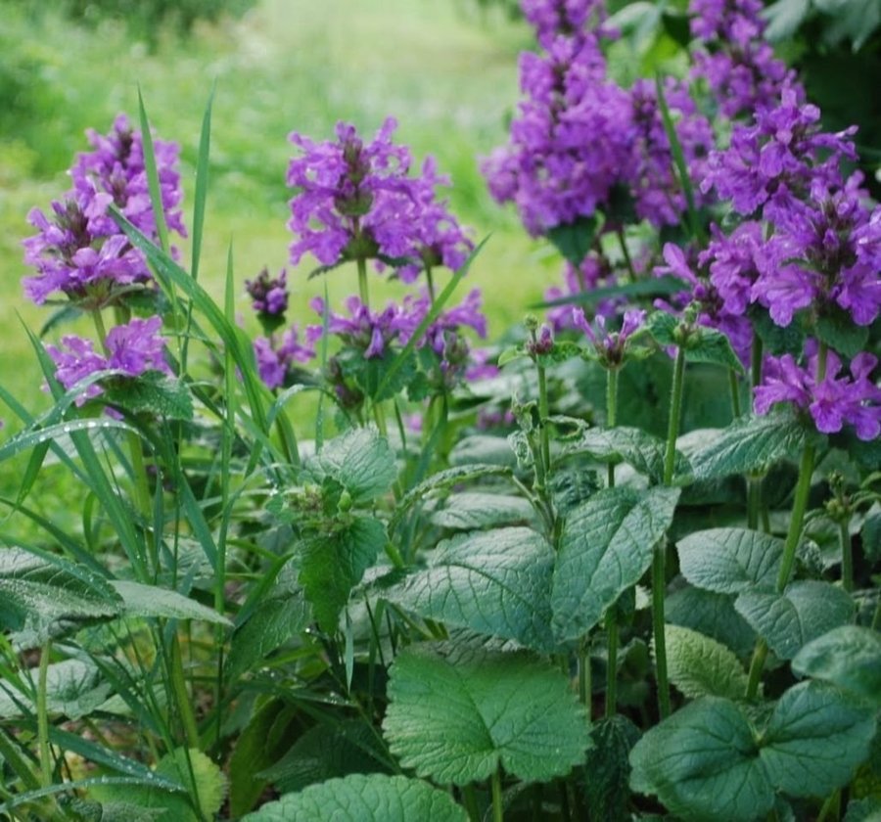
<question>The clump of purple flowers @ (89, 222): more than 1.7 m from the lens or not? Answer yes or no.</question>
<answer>No</answer>
